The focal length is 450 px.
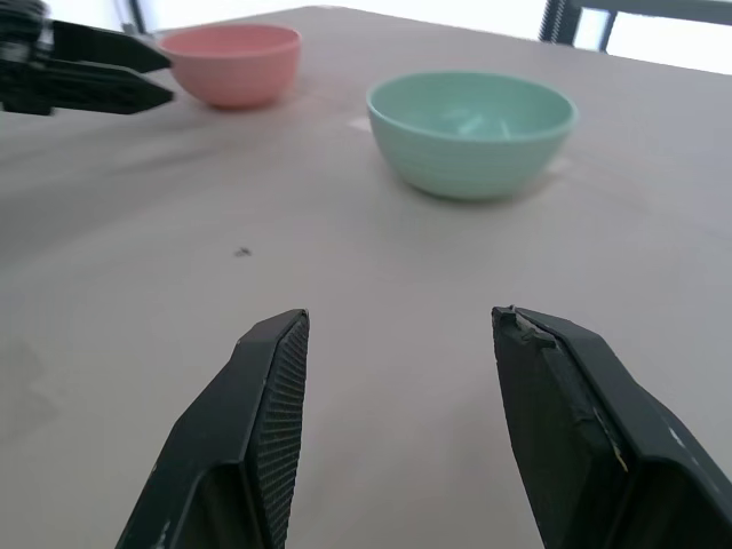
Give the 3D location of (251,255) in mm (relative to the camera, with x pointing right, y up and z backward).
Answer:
(-60, 10, -248)

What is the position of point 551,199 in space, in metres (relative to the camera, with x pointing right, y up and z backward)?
(0.126, 0.049, -0.296)

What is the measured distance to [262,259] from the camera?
0.247m

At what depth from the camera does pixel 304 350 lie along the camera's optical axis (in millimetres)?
95

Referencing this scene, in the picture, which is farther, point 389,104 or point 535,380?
point 389,104

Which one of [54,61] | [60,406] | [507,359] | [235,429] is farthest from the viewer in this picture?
[54,61]

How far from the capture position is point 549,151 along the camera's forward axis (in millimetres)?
251

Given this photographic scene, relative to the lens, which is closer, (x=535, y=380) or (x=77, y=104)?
(x=535, y=380)

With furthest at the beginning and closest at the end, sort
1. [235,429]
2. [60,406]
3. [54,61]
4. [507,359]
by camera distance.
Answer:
[54,61] → [60,406] → [507,359] → [235,429]

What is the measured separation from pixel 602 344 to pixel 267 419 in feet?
0.176

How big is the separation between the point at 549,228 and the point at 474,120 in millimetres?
115

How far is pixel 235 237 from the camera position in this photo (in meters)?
0.263

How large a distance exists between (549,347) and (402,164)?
0.210 meters

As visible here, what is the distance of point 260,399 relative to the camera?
0.065m

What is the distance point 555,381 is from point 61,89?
326mm

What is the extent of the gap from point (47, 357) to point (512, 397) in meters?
0.204

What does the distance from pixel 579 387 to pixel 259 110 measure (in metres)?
0.415

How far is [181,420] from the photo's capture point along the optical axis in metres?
0.064

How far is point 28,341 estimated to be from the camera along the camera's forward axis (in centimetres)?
20.7

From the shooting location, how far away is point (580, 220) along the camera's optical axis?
279mm

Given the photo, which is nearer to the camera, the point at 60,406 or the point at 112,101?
the point at 60,406

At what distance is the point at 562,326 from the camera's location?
0.079 metres

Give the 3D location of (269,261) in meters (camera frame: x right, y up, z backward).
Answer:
(-0.049, 0.007, -0.245)
